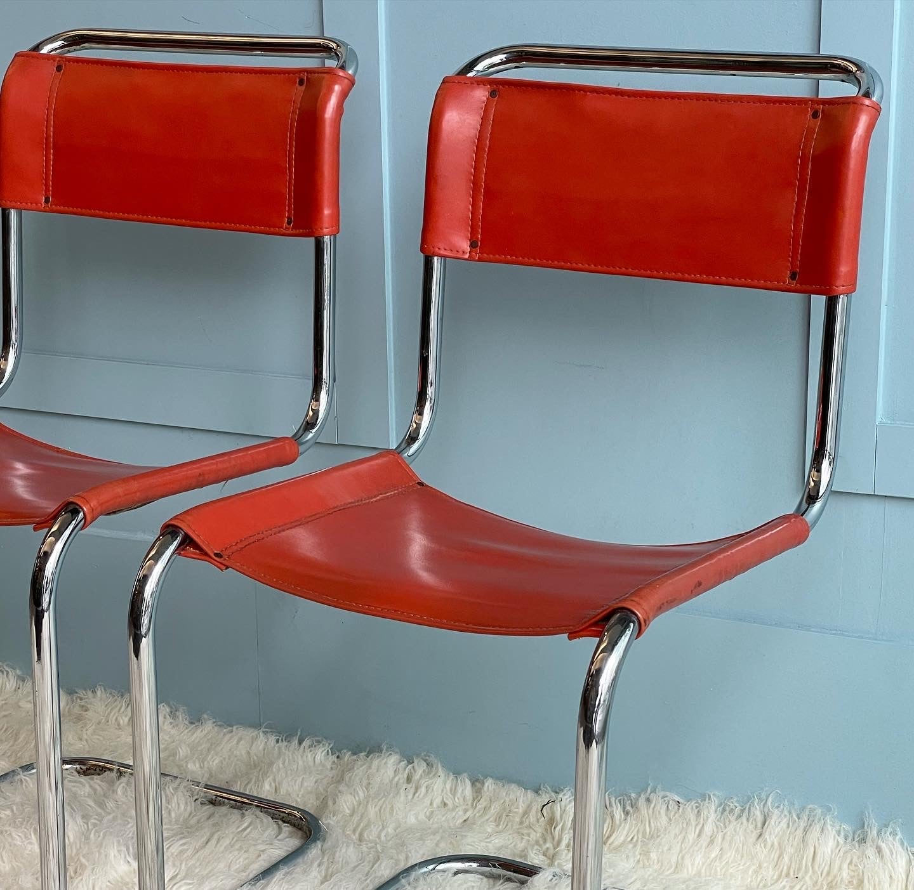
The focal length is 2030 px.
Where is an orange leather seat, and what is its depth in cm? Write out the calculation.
Location: (452, 556)
Edge pixels: (172, 524), (799, 543)
Span in pixels = √((799 − 172)² + (543 − 524)²) = 627 px
Actual span ≈ 60.8 cm
Depth = focal length × actual span ÷ span in pixels = 2030 × 60.8 ÷ 627 = 196.8 cm
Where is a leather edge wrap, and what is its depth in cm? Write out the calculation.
Location: (176, 479)
Edge pixels: (34, 526), (297, 446)
Span in pixels = √((297 − 34)² + (526 − 446)²) = 275 px
Actual span ≈ 28.1 cm
Depth = focal length × actual span ÷ span in pixels = 2030 × 28.1 ÷ 275 = 207.4 cm
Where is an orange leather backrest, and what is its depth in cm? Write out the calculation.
Location: (649, 183)
Edge pixels: (430, 168), (861, 197)
Span in pixels = √((861 − 430)² + (197 − 168)²) = 432 px
Actual span ≈ 45.4 cm
Depth = focal length × actual span ÷ span in pixels = 2030 × 45.4 ÷ 432 = 213.3 cm
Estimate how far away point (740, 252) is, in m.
2.097
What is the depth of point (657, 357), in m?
2.352
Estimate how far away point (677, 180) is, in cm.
211.6
